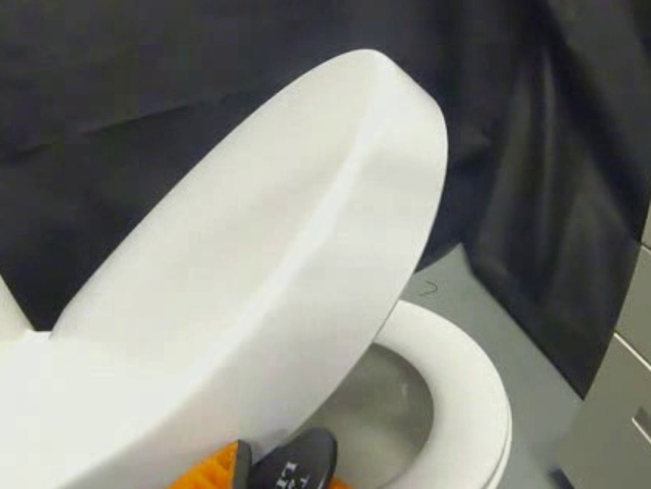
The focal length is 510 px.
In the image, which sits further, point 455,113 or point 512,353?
point 455,113

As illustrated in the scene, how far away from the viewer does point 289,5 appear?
919 millimetres

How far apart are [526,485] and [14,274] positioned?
1.06m

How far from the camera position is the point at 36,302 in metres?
0.99

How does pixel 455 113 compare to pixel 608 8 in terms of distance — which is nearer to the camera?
pixel 608 8

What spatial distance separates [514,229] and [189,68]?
0.81m

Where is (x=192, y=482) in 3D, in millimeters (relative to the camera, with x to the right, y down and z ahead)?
(-35, 74, 120)

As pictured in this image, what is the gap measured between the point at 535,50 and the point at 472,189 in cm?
42.9

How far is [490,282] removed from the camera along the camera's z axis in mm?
1103

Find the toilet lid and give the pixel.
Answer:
(232, 294)

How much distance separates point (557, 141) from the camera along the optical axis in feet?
3.33

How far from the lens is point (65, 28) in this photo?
79.7 centimetres

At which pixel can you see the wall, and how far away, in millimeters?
(201, 16), 873 millimeters

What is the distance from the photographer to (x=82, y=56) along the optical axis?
828mm

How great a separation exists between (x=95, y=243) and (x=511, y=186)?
37.03 inches

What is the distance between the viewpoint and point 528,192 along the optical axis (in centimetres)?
110.6

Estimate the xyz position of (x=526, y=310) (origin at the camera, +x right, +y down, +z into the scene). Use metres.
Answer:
(0.452, 0.165, 1.065)

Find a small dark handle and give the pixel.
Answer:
(296, 485)

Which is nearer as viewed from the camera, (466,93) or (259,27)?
(259,27)

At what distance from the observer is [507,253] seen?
1.13 m
